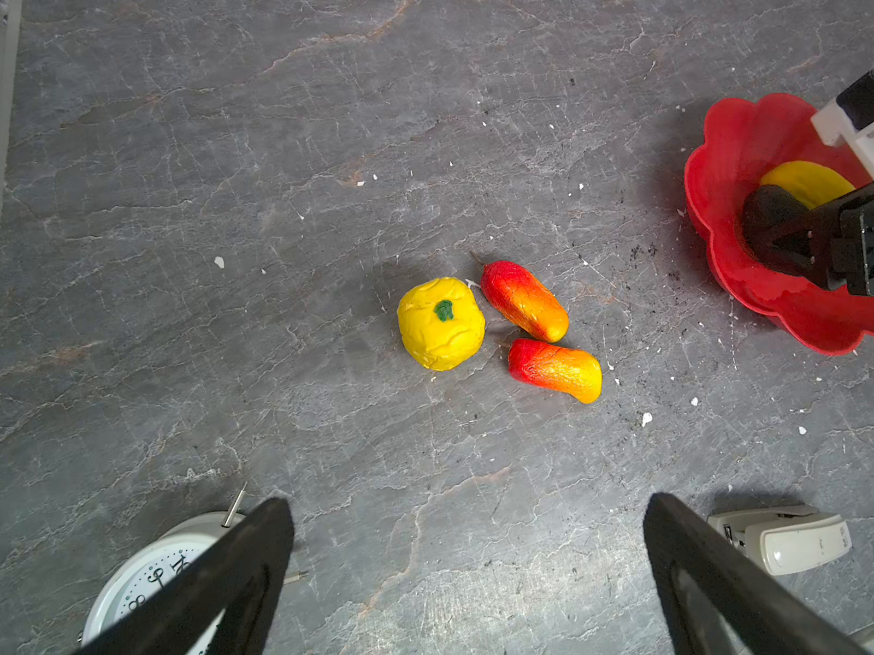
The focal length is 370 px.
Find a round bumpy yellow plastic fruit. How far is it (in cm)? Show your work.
Pixel: (440, 315)
Edge pixels: (422, 284), (459, 363)
Span in the image = √((459 - 422)² + (363 - 284)²) = 87 px
Physical span ≈ 5.9 cm
Distance from the camera = focal length · physical span / span in the image = 370 · 5.9 / 87 = 25.1 cm
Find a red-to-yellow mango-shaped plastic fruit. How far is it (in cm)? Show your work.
Pixel: (512, 290)
Edge pixels: (486, 265), (562, 336)
Span in the image = √((562 - 486)² + (336 - 265)²) = 104 px
Physical span ≈ 8.3 cm
Distance from the camera = focal length · physical span / span in the image = 370 · 8.3 / 104 = 29.5 cm
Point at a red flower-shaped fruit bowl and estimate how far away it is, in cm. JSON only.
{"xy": [763, 135], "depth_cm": 40.5}
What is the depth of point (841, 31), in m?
0.507
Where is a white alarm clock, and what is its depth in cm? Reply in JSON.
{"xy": [155, 565], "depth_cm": 20.9}
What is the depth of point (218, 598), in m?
0.072
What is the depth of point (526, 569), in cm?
28.1
